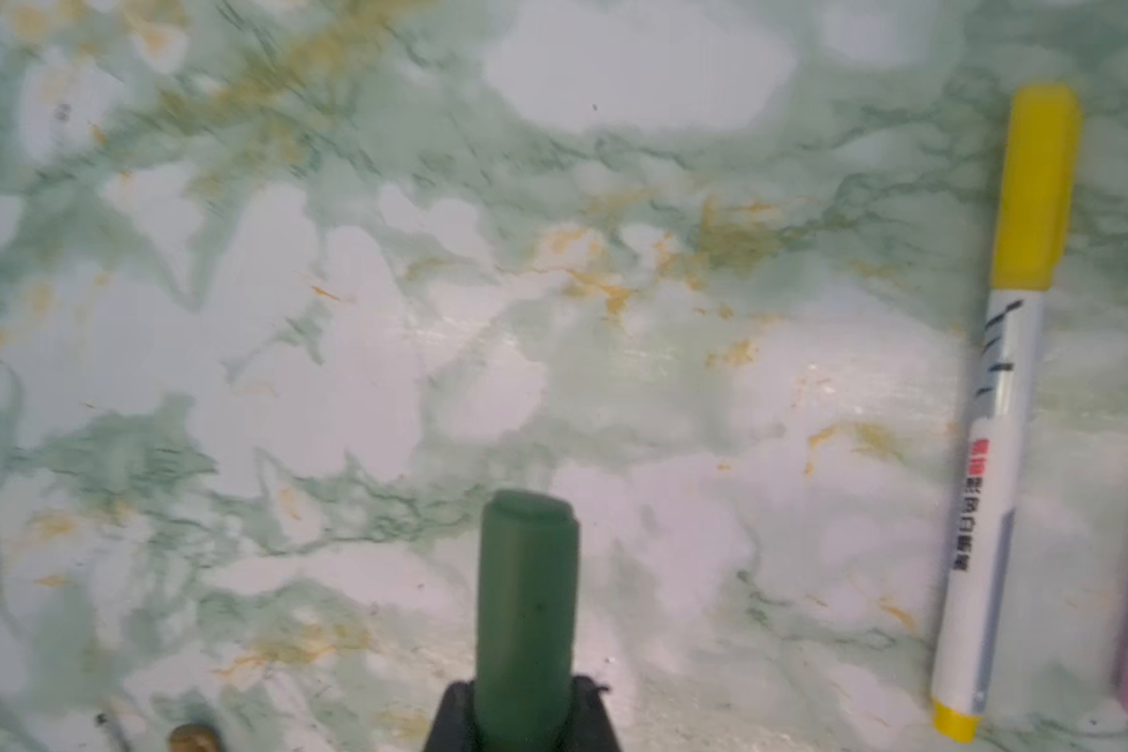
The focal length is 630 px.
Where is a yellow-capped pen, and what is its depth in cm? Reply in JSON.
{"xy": [1047, 114], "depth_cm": 13.5}
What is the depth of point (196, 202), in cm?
23.3
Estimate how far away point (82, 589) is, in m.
0.266
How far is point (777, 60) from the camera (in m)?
0.163
